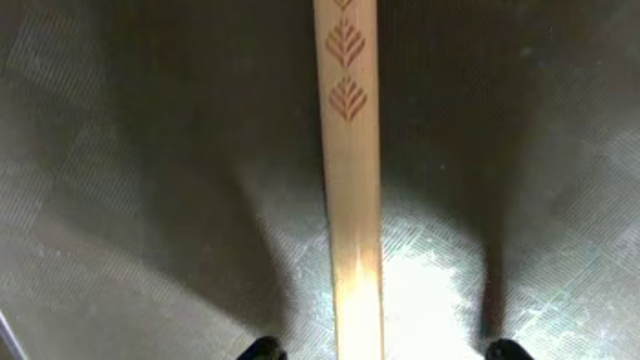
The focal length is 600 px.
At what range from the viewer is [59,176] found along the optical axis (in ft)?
0.304

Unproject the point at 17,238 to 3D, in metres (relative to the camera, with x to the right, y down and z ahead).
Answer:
(-0.048, 0.009, 0.099)

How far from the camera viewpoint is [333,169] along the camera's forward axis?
83 millimetres

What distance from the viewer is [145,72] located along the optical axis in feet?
0.273

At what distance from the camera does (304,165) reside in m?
0.087

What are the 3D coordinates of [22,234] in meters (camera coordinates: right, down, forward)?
(-0.047, 0.009, 0.099)

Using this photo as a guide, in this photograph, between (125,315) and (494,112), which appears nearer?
(494,112)

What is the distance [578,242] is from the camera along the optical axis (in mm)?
88

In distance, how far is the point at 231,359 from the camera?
0.350 ft

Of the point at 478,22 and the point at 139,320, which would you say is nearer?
the point at 478,22

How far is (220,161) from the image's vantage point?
8.8 centimetres

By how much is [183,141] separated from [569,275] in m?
0.062

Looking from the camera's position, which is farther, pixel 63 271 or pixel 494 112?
pixel 63 271

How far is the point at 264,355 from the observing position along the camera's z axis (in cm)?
8.6

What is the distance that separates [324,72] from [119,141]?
3.3cm

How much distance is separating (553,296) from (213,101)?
0.061m

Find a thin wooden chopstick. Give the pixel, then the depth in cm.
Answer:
(344, 108), 7.9 cm
